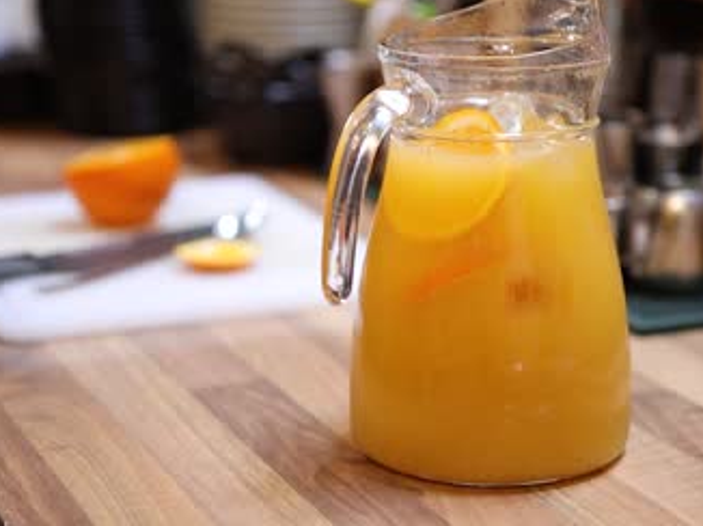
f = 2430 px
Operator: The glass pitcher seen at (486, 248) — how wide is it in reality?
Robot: Around 0.14 meters.
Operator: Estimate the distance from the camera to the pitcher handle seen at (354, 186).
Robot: Around 1.14 meters.
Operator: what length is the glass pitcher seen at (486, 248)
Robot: Around 0.23 meters.
